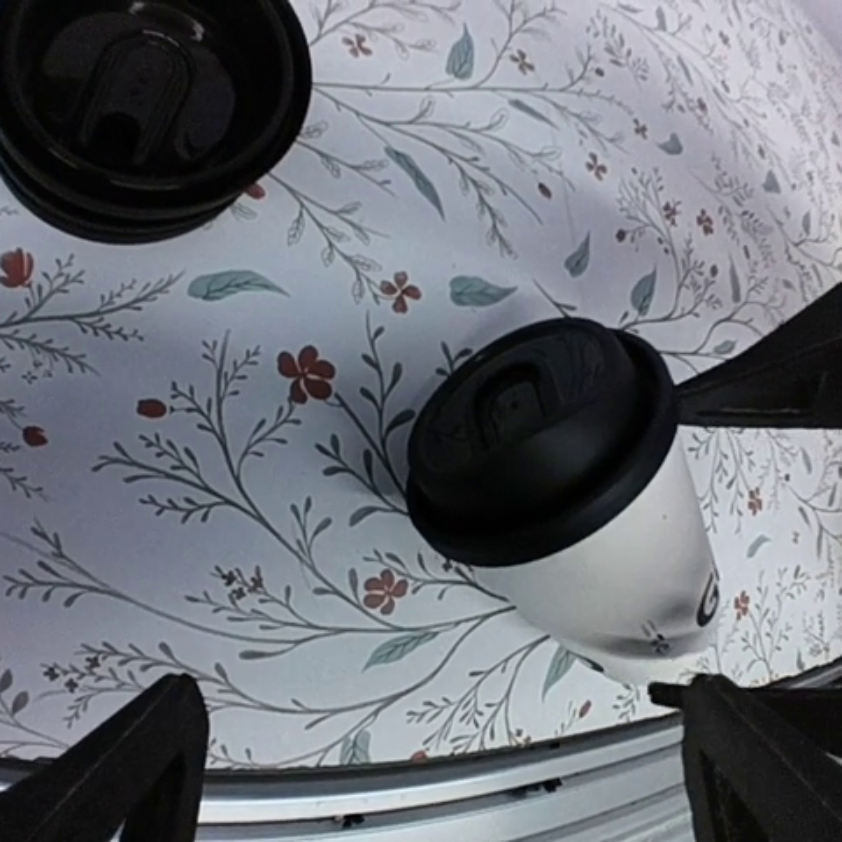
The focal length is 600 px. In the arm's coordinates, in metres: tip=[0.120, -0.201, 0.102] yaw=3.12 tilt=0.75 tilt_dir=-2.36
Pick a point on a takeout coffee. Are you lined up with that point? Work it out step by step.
Takeout coffee: at (562, 492)
Going straight down, the gripper lands at: (272, 596)
Error right in the picture: about 0.049 m
Error up in the picture: about 0.035 m
Picture right, in the arm's axes = (cos(yaw), sin(yaw)) = (cos(3.12), sin(3.12)) = (-1.000, 0.022)
Picture up, in the arm's axes = (-sin(yaw), cos(yaw)) = (-0.022, -1.000)
Move = error right * picture right + error up * picture up = 0.049 * (-1.000, 0.022) + 0.035 * (-0.022, -1.000) = (-0.050, -0.034) m
Target = tip + move = (0.120, -0.201) + (-0.050, -0.034) = (0.070, -0.235) m
Distance to move = sqrt((-0.050)^2 + (-0.034)^2) = 0.060 m
Lined up (within 0.02 m)? 0.060 >= 0.02, so no
